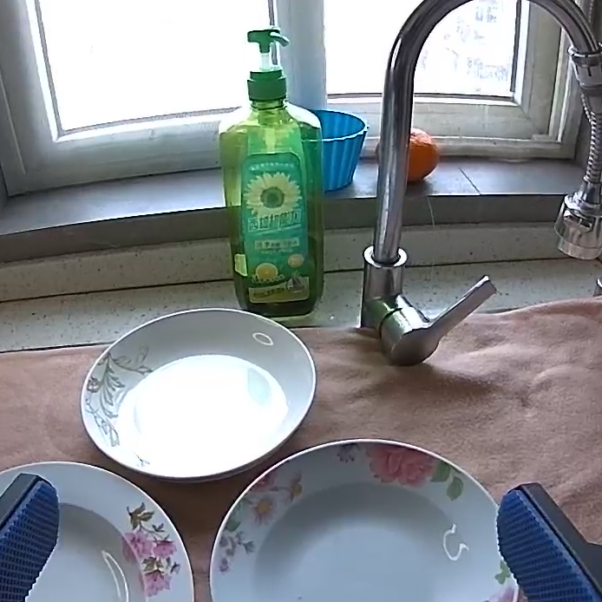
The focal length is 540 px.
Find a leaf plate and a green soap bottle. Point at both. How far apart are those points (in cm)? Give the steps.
Leaf plate: pixel (199, 395), depth: about 42.8 cm
Green soap bottle: pixel (272, 208), depth: about 46.8 cm
Gap across the image: about 17.1 cm
Depth gap = 46.8 - 42.8 = 4.0 cm
Distance = sqrt(gap across the image^2 + depth gap^2) = sqrt(17.1^2 + 4.0^2) = 17.6 cm
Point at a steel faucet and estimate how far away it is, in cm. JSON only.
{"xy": [392, 199], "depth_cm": 40.5}
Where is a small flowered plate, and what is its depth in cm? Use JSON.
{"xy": [362, 577], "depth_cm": 30.1}
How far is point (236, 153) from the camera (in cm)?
44.3
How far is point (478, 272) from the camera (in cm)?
59.9
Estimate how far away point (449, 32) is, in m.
0.620
